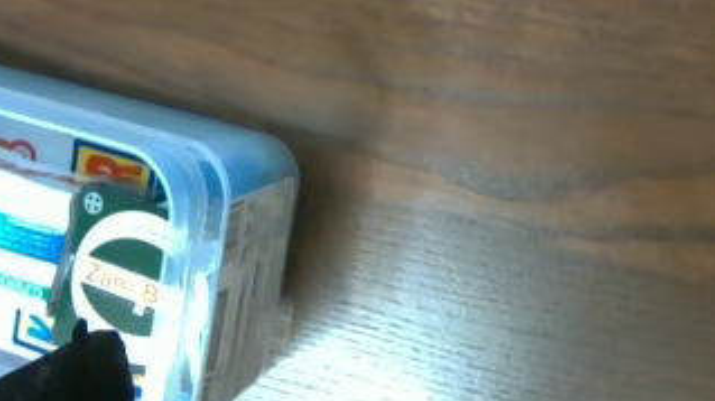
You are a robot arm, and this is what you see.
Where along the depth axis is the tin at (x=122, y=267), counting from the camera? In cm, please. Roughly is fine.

About 29 cm from the camera.

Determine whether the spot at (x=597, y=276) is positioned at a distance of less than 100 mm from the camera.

no

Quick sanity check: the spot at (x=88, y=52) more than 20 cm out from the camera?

yes

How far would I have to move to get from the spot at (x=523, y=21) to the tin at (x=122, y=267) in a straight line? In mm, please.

Around 179 mm.

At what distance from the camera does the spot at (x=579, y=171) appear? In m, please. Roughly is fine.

Close to 0.28 m.

